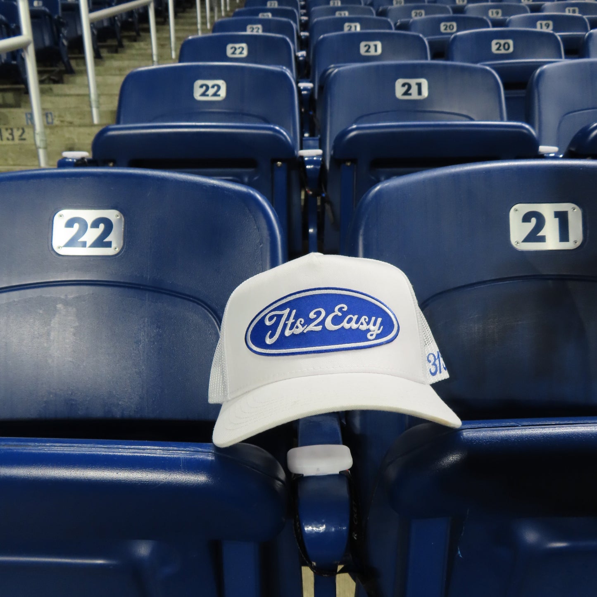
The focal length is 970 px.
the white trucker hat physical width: 7 inches
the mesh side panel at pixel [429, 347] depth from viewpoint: 33 inches
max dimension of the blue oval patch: 5 inches
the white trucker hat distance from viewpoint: 31 inches
